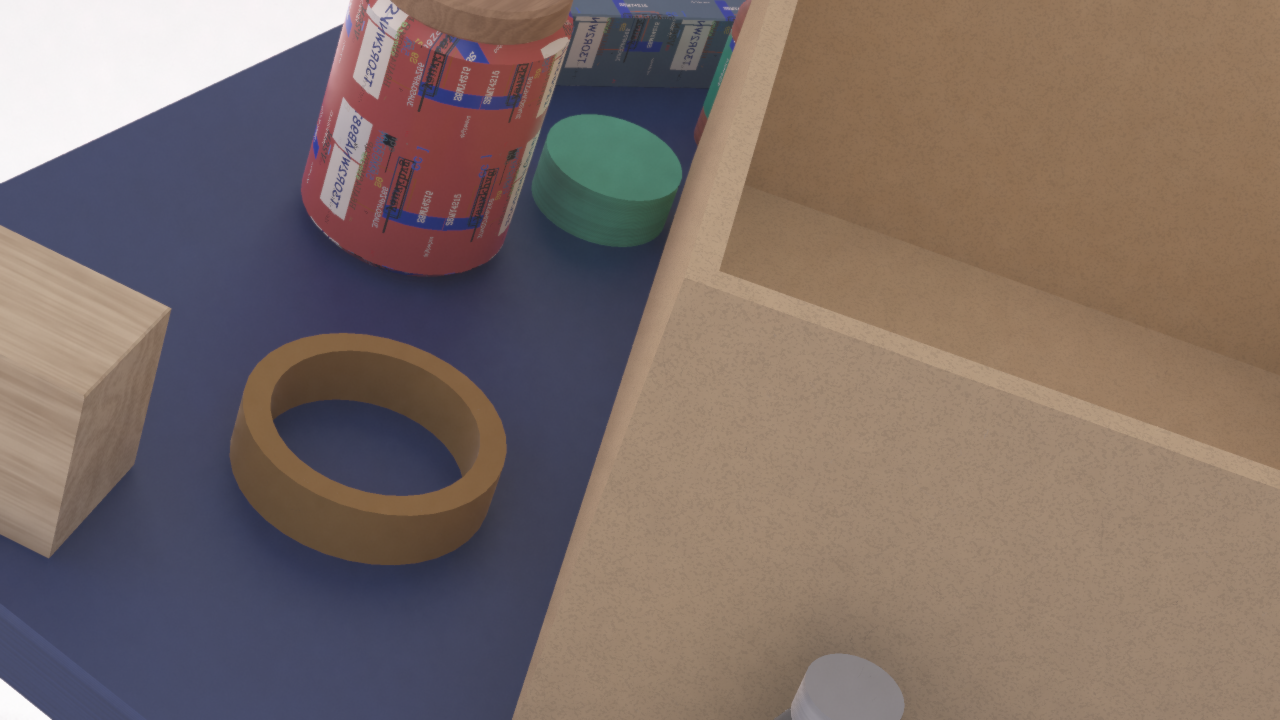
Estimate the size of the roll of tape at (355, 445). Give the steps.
True size ≈ 9.3 cm
Endpoints: (240, 407), (494, 491)
Size in pixels = √((494 - 240)² + (491 - 407)²) = 268 px
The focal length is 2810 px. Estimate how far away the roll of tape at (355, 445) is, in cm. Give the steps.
Distance from the camera = focal length × true size / size in pixels = 2810 × 9.3 / 268 = 97.5 cm
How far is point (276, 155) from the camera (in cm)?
114.0
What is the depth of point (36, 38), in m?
2.638
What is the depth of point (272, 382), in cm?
99.4
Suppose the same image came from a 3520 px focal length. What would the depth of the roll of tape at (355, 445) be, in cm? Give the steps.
Distance from the camera = focal length × true size / size in pixels = 3520 × 9.3 / 268 = 122.1 cm
